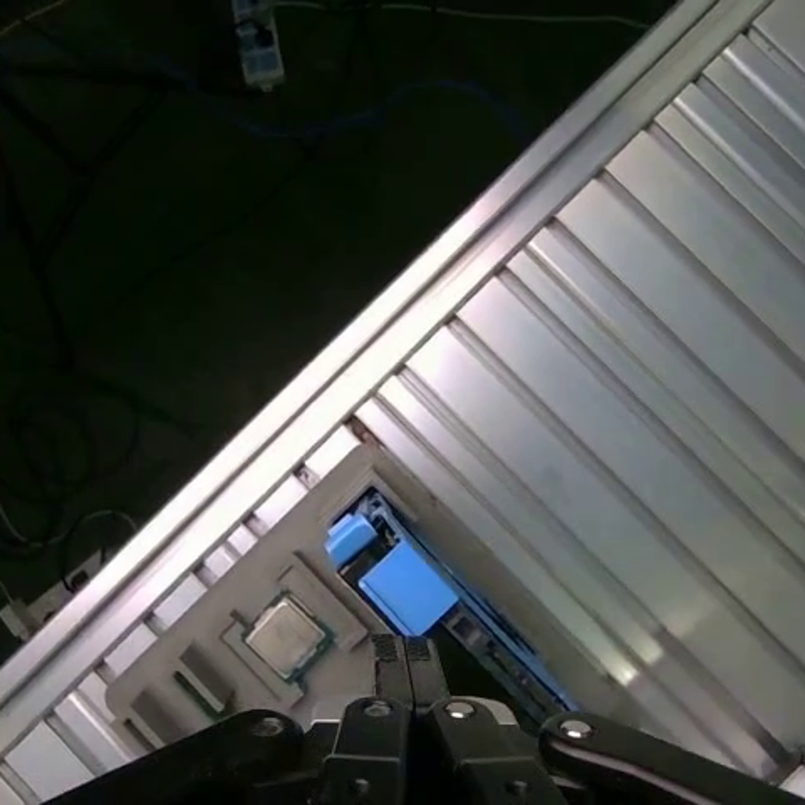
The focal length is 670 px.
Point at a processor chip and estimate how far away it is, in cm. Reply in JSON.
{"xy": [285, 636], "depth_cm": 34.9}
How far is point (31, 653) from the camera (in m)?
0.372
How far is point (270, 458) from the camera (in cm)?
37.4
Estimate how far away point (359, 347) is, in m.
0.375
